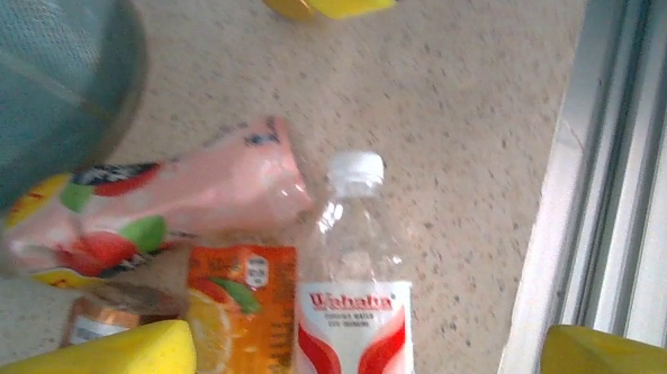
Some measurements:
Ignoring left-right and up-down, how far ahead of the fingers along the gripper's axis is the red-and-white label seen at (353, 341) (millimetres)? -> 82 millimetres ahead.
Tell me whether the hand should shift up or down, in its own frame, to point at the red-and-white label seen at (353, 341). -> In the end effector's frame, pointing straight at the red-and-white label seen at (353, 341) requires the gripper to move down.
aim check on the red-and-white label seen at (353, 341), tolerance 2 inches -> No.
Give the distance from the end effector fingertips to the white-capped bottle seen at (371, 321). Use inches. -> The fingertips are 4.6 inches from the white-capped bottle seen at (371, 321).
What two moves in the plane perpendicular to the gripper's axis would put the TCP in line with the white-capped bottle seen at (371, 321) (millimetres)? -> The in-plane displacement from the gripper axis to the white-capped bottle seen at (371, 321) amounts to 3 millimetres right and 78 millimetres down.
